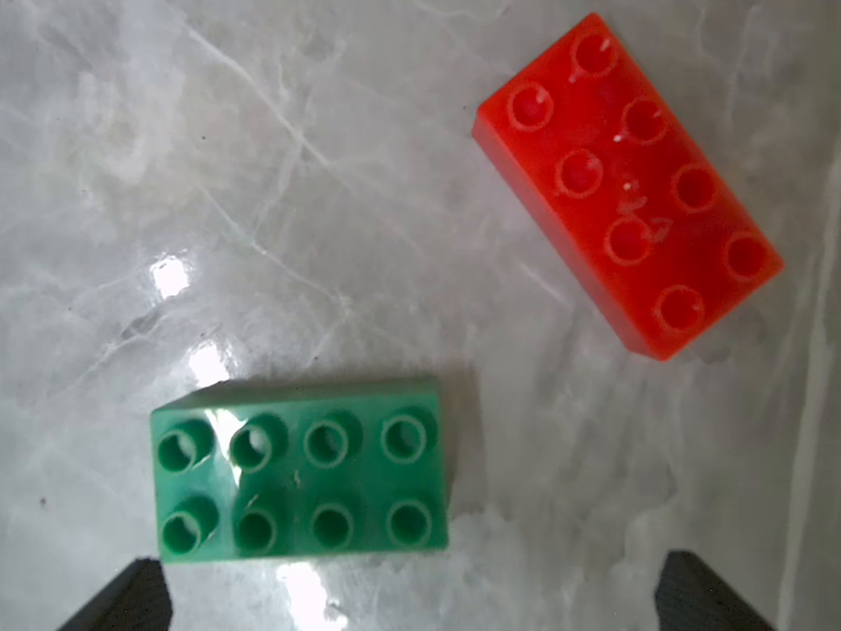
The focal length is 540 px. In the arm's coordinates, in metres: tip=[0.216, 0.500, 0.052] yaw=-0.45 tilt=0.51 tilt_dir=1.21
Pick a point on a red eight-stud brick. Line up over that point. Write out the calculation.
Red eight-stud brick: at (631, 183)
Where the gripper would land: (406, 546)
Error right in the picture ≈ 0.047 m
Error up in the picture ≈ 0.071 m
Picture right, in the arm's axes = (cos(yaw), sin(yaw)) = (cos(-0.45), sin(-0.45)) = (0.900, -0.435)
Picture up, in the arm's axes = (-sin(yaw), cos(yaw)) = (0.435, 0.900)
Move = error right × picture right + error up × picture up = 0.047 × (0.900, -0.435) + 0.071 × (0.435, 0.900) = (0.073, 0.043) m
Goal = tip + move = (0.216, 0.500) + (0.073, 0.043) = (0.289, 0.543) m
Distance to move = √(0.073² + 0.043²) = 0.085 m
Already lined up (within 0.02 m)? 0.085 ≥ 0.02, so no
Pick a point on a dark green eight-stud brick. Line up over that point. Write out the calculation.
Dark green eight-stud brick: at (297, 472)
Where the gripper would land: (406, 546)
Error right in the picture ≈ -0.024 m
Error up in the picture ≈ 0.014 m
Picture right, in the arm's axes = (cos(yaw), sin(yaw)) = (cos(-0.45), sin(-0.45)) = (0.900, -0.435)
Picture up, in the arm's axes = (-sin(yaw), cos(yaw)) = (0.435, 0.900)
Move = error right × picture right + error up × picture up = -0.024 × (0.900, -0.435) + 0.014 × (0.435, 0.900) = (-0.016, 0.023) m
Goal = tip + move = (0.216, 0.500) + (-0.016, 0.023) = (0.200, 0.523) m
Distance to move = √((-0.016)² + 0.023²) = 0.028 m
Already lined up (within 0.02 m)? 0.028 ≥ 0.02, so no
